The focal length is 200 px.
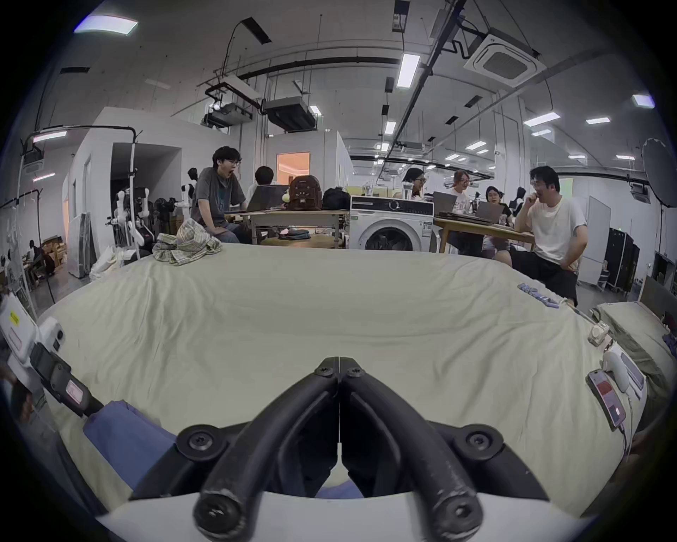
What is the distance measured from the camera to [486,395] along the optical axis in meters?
0.197

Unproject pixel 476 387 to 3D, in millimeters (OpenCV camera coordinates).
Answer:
(201, 169, 214)

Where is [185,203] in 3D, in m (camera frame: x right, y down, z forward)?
(-2.857, -1.267, 2.908)

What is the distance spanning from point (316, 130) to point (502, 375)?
22.720ft

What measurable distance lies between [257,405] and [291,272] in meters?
0.465

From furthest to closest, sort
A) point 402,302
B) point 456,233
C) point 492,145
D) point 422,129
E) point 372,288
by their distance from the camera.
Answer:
1. point 422,129
2. point 492,145
3. point 456,233
4. point 372,288
5. point 402,302

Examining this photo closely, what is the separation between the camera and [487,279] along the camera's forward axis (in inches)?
23.99

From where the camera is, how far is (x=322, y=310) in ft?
1.382

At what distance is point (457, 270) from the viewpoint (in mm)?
687

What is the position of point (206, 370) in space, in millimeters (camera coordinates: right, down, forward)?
(-197, 148, 234)

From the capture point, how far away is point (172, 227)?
132.96 inches

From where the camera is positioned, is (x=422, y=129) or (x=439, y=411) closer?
(x=439, y=411)

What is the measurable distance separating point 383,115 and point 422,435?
8040mm

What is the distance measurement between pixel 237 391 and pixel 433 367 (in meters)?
0.283

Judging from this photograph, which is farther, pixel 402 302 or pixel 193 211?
pixel 193 211

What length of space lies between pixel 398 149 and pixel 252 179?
5.402 metres

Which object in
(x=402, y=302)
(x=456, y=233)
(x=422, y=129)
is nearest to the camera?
(x=402, y=302)

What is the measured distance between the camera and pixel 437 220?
123.3cm

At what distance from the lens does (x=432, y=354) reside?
291mm

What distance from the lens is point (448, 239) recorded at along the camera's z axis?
215.8 centimetres

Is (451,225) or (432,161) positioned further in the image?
(432,161)

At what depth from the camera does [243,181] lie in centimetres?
517.6

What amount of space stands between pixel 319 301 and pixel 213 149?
19.695ft
